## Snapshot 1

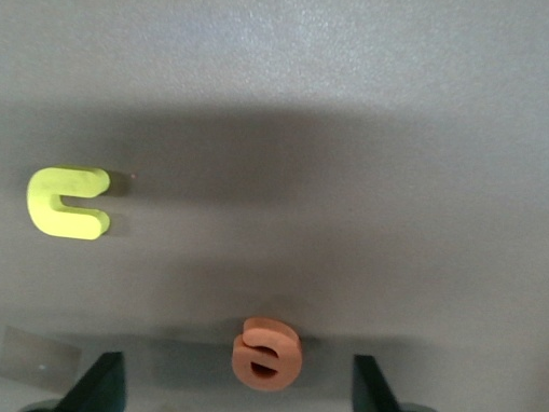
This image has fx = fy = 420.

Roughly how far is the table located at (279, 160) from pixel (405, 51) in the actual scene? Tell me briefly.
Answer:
The distance is about 52 mm.
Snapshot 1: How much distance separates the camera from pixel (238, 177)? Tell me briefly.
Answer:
Looks like 140 mm.
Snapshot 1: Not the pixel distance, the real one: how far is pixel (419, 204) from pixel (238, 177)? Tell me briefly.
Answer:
62 mm or so.
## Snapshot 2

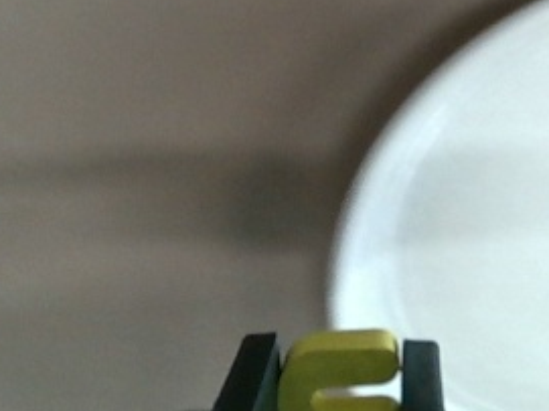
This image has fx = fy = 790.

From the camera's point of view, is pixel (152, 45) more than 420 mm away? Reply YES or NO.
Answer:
NO
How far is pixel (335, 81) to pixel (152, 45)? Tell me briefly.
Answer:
I get 52 mm.
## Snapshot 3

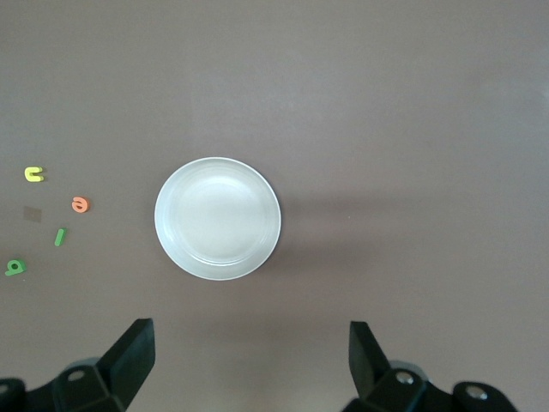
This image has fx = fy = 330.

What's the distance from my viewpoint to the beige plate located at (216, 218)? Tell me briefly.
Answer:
542 mm from the camera.
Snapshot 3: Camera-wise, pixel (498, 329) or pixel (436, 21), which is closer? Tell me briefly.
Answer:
Pixel (436, 21) is the nearer one.
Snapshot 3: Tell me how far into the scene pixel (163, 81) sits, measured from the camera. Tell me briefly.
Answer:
Maybe 510 mm.
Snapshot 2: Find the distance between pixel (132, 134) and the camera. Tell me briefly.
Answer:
Looks like 235 mm.
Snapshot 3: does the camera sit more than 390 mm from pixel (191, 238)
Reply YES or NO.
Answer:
YES
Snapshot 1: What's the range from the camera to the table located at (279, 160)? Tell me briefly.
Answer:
That's 139 mm.
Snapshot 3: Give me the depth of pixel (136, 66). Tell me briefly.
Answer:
It's roughly 507 mm from the lens.
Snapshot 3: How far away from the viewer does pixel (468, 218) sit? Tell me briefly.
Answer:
Estimated at 536 mm.
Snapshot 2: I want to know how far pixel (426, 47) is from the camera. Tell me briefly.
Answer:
Depth: 221 mm.
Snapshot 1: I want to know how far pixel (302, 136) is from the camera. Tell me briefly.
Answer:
137 mm from the camera.
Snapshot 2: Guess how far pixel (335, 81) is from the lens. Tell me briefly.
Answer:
227 mm, roughly.
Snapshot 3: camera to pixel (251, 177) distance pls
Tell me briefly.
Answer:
The depth is 522 mm.
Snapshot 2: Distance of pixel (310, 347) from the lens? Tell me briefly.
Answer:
The depth is 153 mm.
